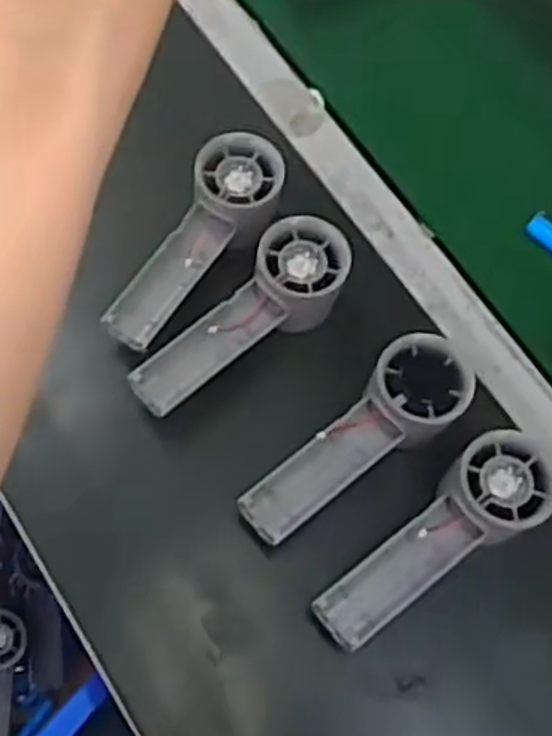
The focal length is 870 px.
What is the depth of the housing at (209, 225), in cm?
57.4
